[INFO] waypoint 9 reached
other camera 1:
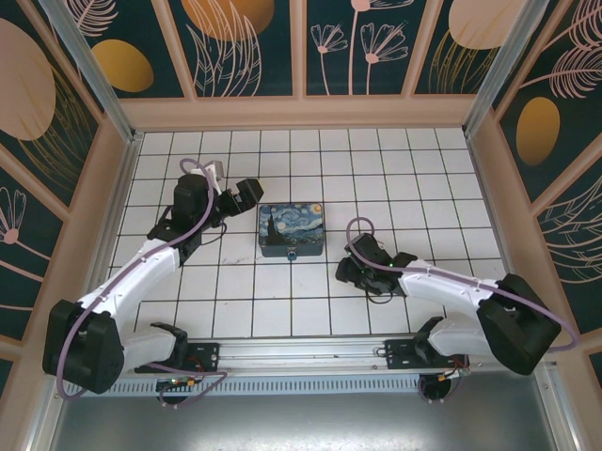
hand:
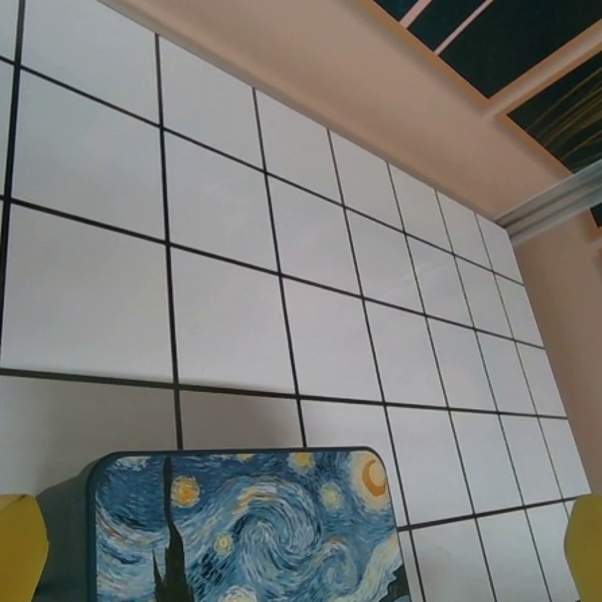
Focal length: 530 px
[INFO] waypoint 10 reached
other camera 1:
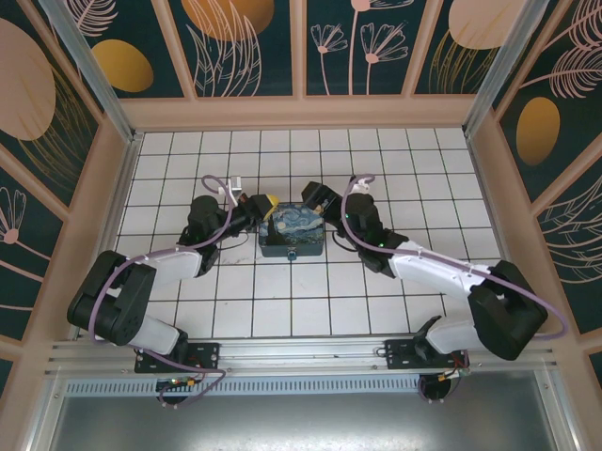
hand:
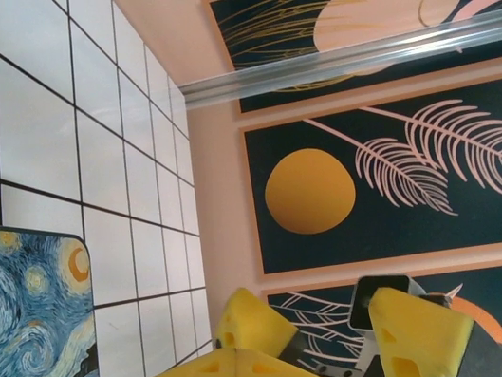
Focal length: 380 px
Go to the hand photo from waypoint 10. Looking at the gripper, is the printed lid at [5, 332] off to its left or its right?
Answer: left
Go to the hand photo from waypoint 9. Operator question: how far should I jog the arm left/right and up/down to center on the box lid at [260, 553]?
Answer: left: 0.7in / down: 4.7in
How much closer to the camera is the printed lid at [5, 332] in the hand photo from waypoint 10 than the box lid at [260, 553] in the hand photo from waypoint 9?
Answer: 2.8in
